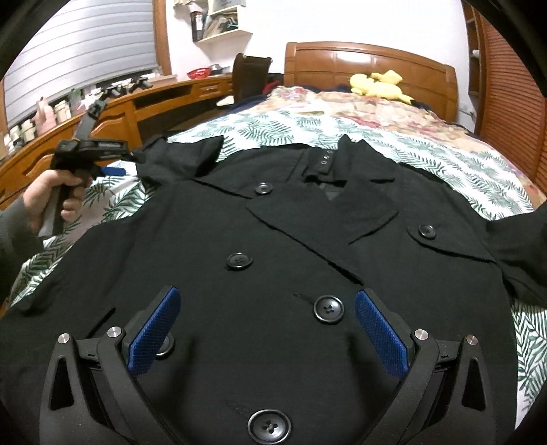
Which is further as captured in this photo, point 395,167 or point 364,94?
point 364,94

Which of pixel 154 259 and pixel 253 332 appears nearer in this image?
pixel 253 332

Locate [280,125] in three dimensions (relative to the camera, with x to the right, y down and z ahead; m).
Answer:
(0.037, -0.294, 0.560)

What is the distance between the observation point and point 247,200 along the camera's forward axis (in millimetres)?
250

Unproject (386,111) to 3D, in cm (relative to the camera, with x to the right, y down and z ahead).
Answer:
(68.8, -67.0, 94.4)

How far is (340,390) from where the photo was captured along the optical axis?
0.09 metres

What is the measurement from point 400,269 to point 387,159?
0.766ft

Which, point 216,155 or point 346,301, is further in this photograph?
point 216,155

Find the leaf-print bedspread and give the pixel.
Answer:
(444,160)

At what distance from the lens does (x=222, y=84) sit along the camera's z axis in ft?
4.74

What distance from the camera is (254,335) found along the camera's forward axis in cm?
12.5

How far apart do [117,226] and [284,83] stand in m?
1.78

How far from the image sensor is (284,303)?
0.482 feet

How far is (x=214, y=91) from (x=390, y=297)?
1.78 m

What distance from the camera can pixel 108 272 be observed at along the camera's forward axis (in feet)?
0.51

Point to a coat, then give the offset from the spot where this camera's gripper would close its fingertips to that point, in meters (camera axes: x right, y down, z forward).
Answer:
[273, 246], offset (0.004, -0.018, 0.065)

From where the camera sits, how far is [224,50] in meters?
1.52

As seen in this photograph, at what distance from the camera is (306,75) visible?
1.36m

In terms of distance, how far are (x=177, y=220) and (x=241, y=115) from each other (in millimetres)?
803
